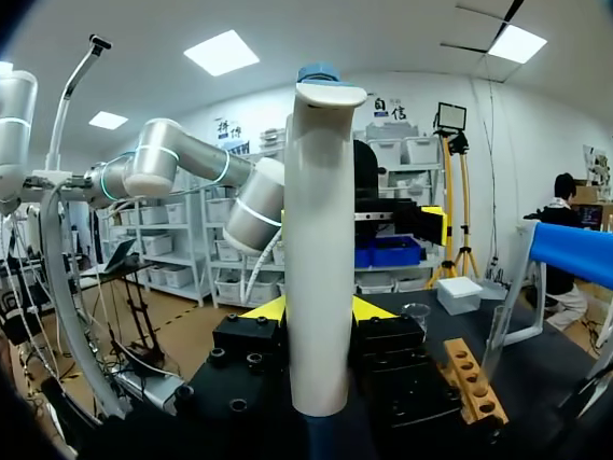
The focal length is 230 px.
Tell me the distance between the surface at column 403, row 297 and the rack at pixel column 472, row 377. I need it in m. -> As the crow flies, the surface at column 403, row 297 to the rack at pixel column 472, row 377 is 0.50 m.
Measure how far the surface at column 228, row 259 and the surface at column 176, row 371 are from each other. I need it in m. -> In the real scene, the surface at column 228, row 259 and the surface at column 176, row 371 are separated by 1.34 m, point to point.
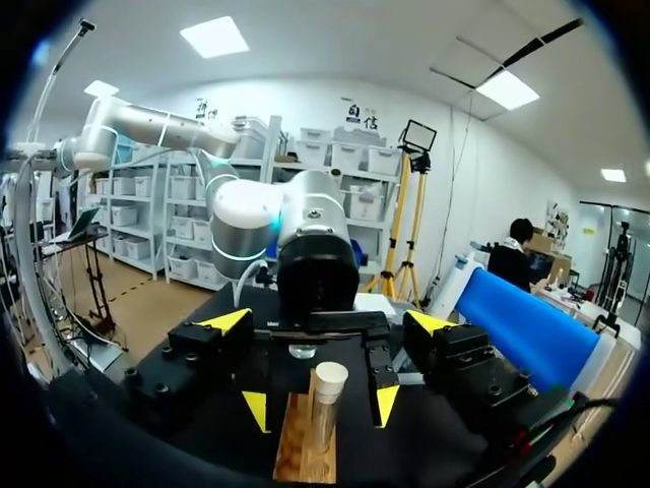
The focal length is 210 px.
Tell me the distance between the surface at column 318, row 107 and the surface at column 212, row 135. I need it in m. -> As the crow flies, the surface at column 318, row 107 to the surface at column 212, row 135 is 2.06 m.
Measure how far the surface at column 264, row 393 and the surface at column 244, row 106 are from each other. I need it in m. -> In the real scene, the surface at column 264, row 393 and the surface at column 244, row 106 are separated by 2.83 m, point to point.
